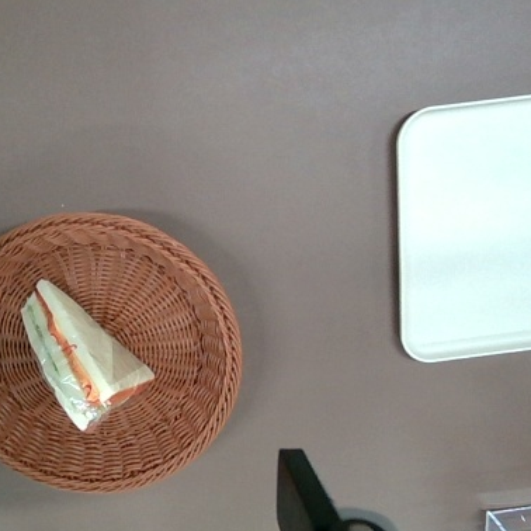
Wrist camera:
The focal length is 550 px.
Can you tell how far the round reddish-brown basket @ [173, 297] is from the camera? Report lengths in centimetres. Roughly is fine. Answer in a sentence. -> From the viewpoint of this photo, the round reddish-brown basket is 55 cm away.
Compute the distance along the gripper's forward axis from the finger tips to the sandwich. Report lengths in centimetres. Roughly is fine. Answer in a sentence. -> Along where the gripper points, the separation between its tips and the sandwich is 31 cm.
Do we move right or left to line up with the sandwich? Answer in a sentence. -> To grasp the sandwich, the jaws have to slide left.
